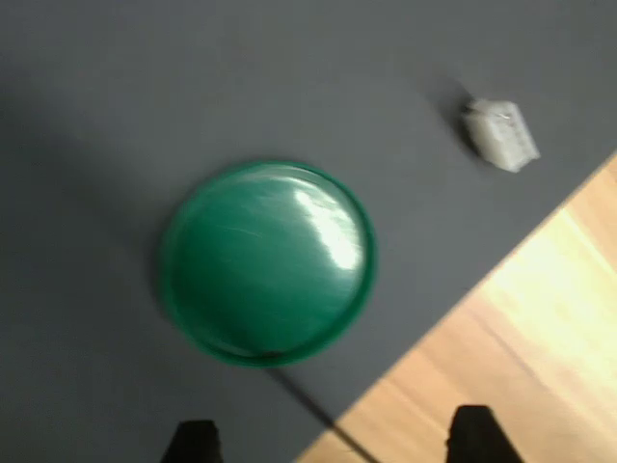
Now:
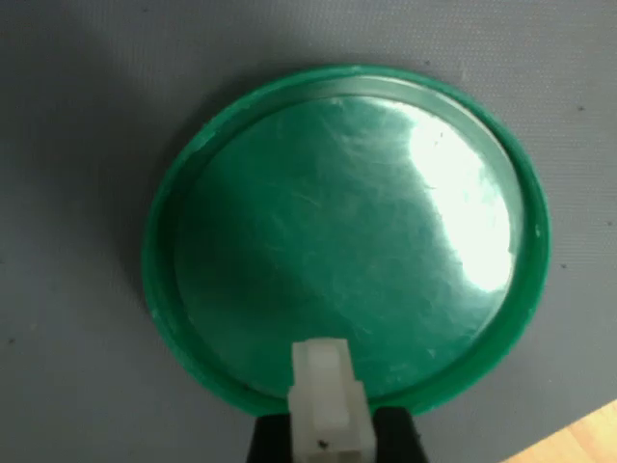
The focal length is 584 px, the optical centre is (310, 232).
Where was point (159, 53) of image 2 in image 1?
[146, 164]
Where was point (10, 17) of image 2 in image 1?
[65, 157]
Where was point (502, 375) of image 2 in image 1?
[366, 318]
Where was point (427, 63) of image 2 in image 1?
[285, 150]
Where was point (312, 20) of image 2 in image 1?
[223, 137]
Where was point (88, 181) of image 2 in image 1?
[112, 239]
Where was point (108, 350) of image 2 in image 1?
[131, 342]
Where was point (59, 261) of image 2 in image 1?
[98, 289]
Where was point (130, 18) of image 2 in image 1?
[129, 149]
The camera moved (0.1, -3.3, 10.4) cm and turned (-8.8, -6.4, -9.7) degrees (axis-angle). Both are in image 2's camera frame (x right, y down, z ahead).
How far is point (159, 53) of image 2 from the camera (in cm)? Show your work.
In image 1: (146, 164)
Lens distortion: small
With the camera's turn undone = (146, 164) rotated by (8.8, 6.4, 9.7) degrees = (232, 52)
Disparity in x = 232 - 159 = 73 px
Pixels from centre = 232 - 310 = -78 px
Depth = (focal length · move right - pixels from centre · move ahead) / disparity = (584 · 0.1 - (-78) · 10.4) / 73 = (58.4 - (-811.2)) / 73 = 869.6 / 73 = 11.9 cm
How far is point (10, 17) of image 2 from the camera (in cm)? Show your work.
In image 1: (65, 157)
Lens distortion: small
With the camera's turn undone = (65, 157) rotated by (8.8, 6.4, 9.7) degrees = (154, 33)
Disparity in x = 154 - 10 = 144 px
Pixels from centre = 154 - 310 = -156 px
Depth = (focal length · move right - pixels from centre · move ahead) / disparity = (584 · 0.1 - (-156) · 10.4) / 144 = (58.4 - (-1622.4)) / 144 = 1680.8 / 144 = 11.7 cm
